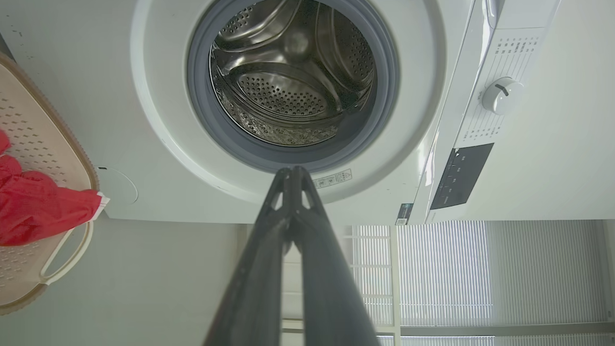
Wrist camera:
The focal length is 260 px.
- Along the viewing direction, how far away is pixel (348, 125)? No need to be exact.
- The camera is 51 cm from pixel (348, 125).
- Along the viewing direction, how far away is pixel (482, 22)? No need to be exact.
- The camera is 36 cm from pixel (482, 22).
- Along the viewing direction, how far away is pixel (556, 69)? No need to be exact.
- The camera is 42 cm from pixel (556, 69).
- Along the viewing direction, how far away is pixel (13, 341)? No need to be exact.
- The camera is 42 cm from pixel (13, 341).
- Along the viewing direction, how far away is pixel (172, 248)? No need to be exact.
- The camera is 97 cm from pixel (172, 248).
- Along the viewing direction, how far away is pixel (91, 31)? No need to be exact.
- The camera is 36 cm from pixel (91, 31).
